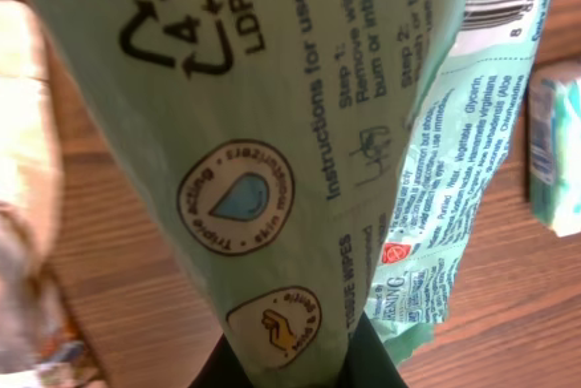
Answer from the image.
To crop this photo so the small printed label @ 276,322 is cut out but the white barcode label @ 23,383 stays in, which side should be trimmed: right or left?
right
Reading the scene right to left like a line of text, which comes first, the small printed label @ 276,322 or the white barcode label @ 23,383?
the small printed label
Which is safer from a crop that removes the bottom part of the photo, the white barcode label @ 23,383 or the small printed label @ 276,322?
the small printed label
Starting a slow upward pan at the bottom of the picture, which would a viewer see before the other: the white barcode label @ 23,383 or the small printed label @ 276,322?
the white barcode label
